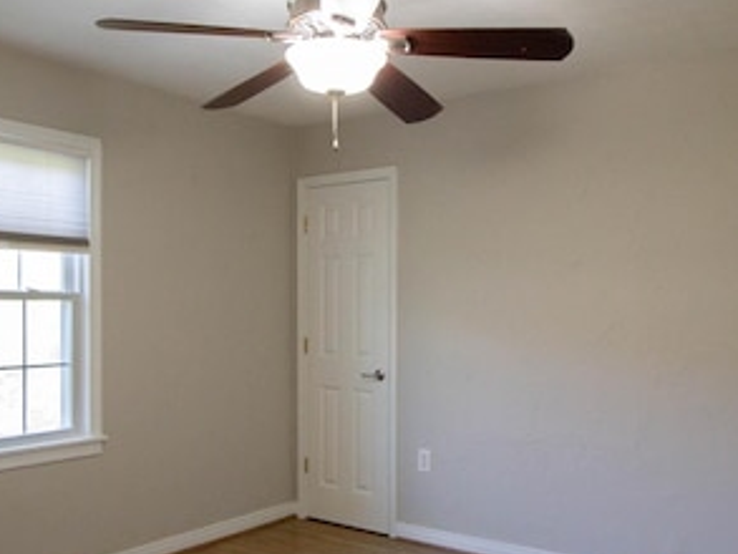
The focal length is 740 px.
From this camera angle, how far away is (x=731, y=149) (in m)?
3.33

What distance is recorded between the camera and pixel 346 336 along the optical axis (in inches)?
179

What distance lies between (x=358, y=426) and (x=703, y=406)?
1.98 m

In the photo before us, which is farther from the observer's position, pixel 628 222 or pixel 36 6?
pixel 628 222

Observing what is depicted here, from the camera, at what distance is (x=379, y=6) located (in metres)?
2.31

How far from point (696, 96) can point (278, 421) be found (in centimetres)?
297

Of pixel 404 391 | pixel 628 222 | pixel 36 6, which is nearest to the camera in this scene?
pixel 36 6

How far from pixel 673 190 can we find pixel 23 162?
300 centimetres

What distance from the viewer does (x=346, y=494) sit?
4482 millimetres

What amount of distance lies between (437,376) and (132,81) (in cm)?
226

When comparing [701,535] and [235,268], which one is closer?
[701,535]

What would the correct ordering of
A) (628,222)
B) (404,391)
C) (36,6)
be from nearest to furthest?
(36,6)
(628,222)
(404,391)

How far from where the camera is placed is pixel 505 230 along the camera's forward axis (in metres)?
3.95

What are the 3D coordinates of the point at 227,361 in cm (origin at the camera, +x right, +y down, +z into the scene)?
(-83, 51, 432)

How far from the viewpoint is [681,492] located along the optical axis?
3.37 m

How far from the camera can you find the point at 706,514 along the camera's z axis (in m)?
3.31

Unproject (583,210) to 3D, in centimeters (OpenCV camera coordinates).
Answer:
(107, -32, 371)

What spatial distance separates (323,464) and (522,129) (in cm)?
235

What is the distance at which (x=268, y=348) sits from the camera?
4.60 meters

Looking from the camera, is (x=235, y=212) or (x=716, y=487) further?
(x=235, y=212)

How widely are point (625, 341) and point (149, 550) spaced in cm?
267

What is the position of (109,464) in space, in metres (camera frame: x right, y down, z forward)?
(-1.31, 0.96, 3.67)

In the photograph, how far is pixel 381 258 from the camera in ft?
14.5
